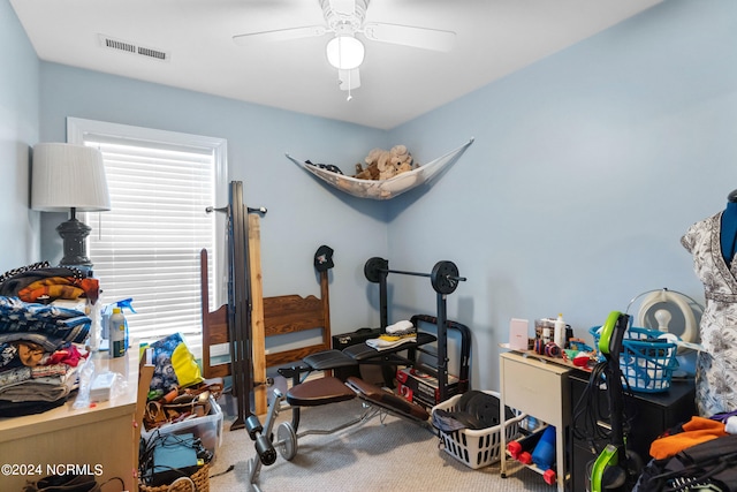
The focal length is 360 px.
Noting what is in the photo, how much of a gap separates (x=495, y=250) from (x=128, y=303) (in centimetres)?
256

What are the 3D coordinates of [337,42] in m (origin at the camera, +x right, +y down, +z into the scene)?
(-0.15, -1.03, 1.81)

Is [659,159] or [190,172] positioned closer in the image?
[659,159]

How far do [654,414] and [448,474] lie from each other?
3.75ft

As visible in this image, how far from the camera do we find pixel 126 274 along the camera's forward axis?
8.80ft

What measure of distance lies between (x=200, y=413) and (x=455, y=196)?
2.47m

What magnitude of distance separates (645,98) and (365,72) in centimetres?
170

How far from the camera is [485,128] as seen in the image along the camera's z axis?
2.82 metres

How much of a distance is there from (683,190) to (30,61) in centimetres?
371

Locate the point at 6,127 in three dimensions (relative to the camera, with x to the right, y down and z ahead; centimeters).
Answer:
(-171, -56, 170)

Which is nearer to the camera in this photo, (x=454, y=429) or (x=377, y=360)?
(x=454, y=429)

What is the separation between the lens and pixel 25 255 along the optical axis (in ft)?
6.67

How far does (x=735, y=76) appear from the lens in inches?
65.4

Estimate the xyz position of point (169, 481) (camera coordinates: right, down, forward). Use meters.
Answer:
(-0.96, 1.13, 1.74)

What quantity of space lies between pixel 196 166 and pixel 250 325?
4.48 ft

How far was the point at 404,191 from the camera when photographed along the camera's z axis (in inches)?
135

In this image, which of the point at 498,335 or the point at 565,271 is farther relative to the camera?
the point at 498,335

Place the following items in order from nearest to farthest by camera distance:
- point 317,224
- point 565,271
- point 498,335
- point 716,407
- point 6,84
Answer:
point 716,407
point 6,84
point 565,271
point 498,335
point 317,224

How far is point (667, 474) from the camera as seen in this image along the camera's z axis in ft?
3.69

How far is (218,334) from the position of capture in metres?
2.79

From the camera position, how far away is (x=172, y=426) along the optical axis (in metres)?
2.10

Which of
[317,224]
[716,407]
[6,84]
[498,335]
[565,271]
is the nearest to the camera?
[716,407]

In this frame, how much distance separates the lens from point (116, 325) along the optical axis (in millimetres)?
1774
